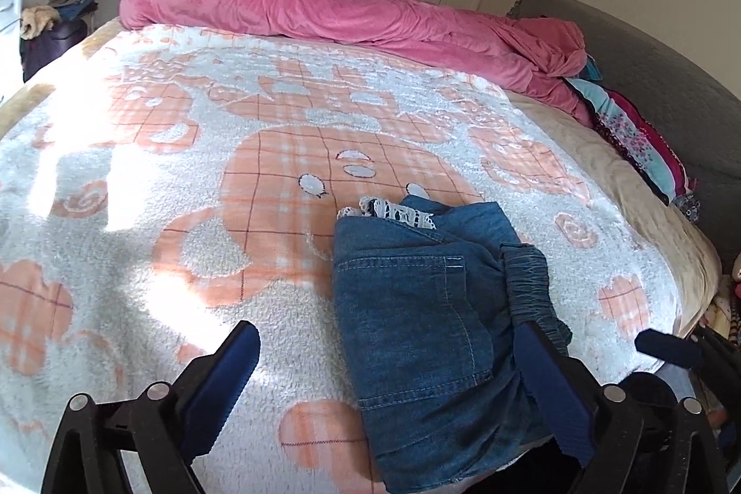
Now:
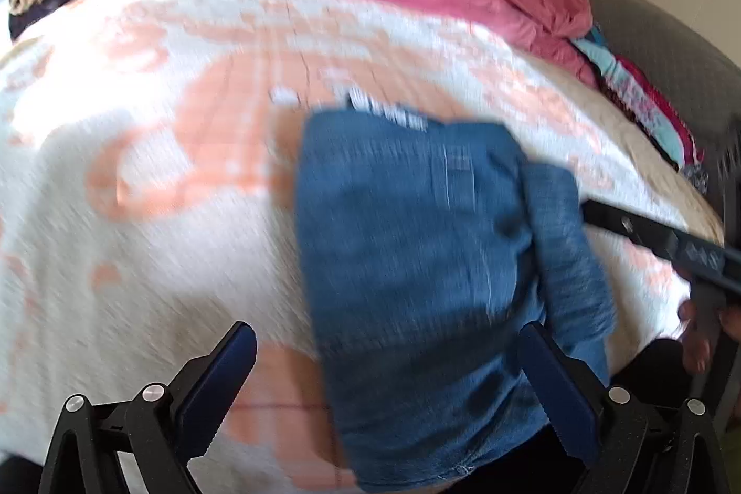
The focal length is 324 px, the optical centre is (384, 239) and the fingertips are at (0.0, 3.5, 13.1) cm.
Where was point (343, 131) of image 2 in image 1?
[367, 238]
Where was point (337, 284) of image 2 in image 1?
[371, 362]
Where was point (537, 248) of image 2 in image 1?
[511, 329]
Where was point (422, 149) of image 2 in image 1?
[429, 257]
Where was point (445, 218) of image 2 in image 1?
[445, 311]
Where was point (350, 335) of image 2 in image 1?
[382, 396]
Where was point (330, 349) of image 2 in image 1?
[369, 405]
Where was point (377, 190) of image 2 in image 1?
[395, 289]
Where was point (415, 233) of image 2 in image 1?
[423, 323]
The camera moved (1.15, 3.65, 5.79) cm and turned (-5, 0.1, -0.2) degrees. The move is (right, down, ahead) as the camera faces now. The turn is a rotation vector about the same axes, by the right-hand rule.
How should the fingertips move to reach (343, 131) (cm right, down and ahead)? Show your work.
Same point in image 1: (367, 238)
Lens distortion: small
Corrected for the turn = (367, 238) rotated by (5, -0.1, 0.2) degrees = (366, 210)
Parallax in y = 210 - 131 = 79 px
Pixels from centre = 210 - 239 = -29 px
Depth = (focal length * move down - pixels from centre * move ahead) / parallax = (324 * 3.65 - (-29) * 5.79) / 79 = (1182.6 - (-167.91)) / 79 = 1350.51 / 79 = 17.1 cm
Right of the camera ~ -2.2 cm
Down from the camera ~ -5.9 cm
Offset = (right, down, depth) - fingertips = (-2.2, -5.9, 17.1) - (0.0, 3.5, 13.1) = (-2.2, -9.4, 4.0) cm
Between the fingers? no
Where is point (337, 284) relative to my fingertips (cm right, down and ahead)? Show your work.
Same point in image 1: (371, 362)
Lens distortion: too large to triangulate
Depth ~ 12.5 cm
Right of the camera = (x - centre x) * depth / focal length = (337 - 384) * 12.5 / 324 = -1.8 cm
Down from the camera = (y - centre y) * depth / focal length = (284 - 239) * 12.5 / 324 = 1.7 cm
Offset = (right, down, depth) - fingertips = (-1.8, 1.7, 12.5) - (0.0, 3.5, 13.1) = (-1.8, -1.8, -0.6) cm
Between the fingers? maybe
